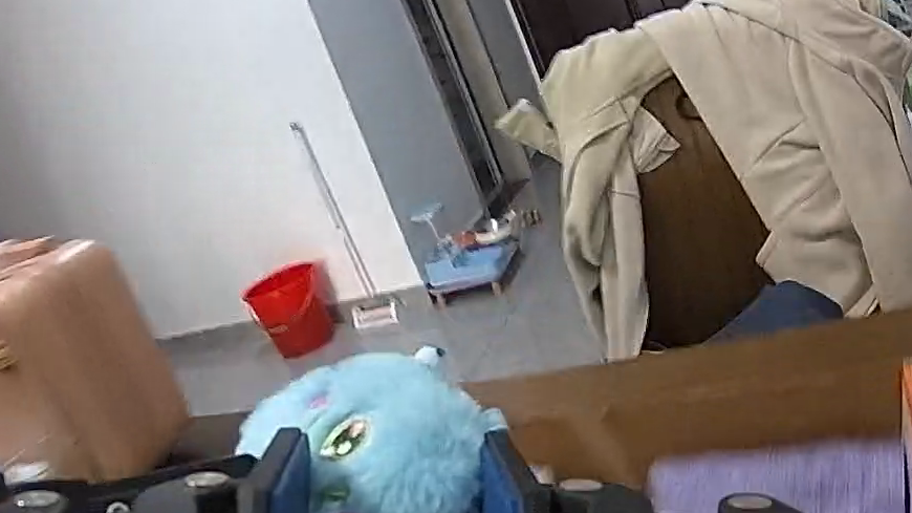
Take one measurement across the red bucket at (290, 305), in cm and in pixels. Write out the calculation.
True size ≈ 34.8 cm
Opposite edges: (263, 331), (333, 287)
Size in the image = √((333 - 263)² + (331 - 287)²) = 83 px
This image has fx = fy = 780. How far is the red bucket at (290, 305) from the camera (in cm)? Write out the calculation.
Distance from the camera = focal length × true size / size in the image = 780 × 34.8 / 83 = 327.0 cm
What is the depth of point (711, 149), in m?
0.976
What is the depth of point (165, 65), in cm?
305.6
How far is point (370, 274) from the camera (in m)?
3.105
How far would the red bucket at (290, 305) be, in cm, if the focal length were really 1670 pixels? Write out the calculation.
Distance from the camera = focal length × true size / size in the image = 1670 × 34.8 / 83 = 700.2 cm
